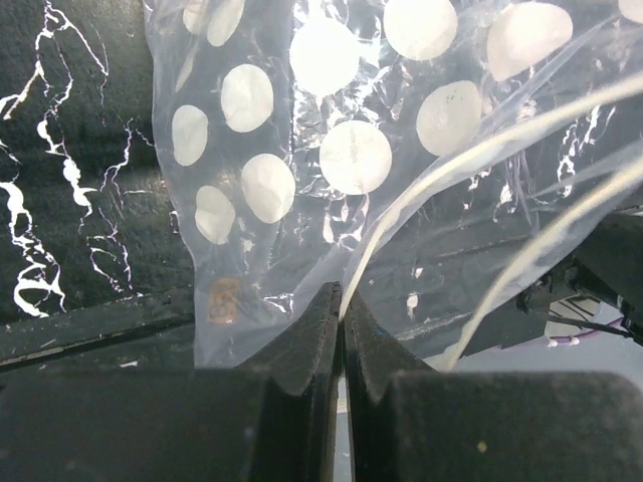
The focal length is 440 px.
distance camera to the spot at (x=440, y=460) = 1.2 inches.
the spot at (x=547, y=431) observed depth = 1.2 inches.
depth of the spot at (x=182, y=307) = 12.6 inches.
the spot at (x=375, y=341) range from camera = 3.8 inches.
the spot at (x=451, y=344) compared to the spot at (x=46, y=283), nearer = The spot at (x=46, y=283).
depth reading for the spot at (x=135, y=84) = 10.3 inches.
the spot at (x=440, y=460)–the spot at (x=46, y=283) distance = 12.3 inches.
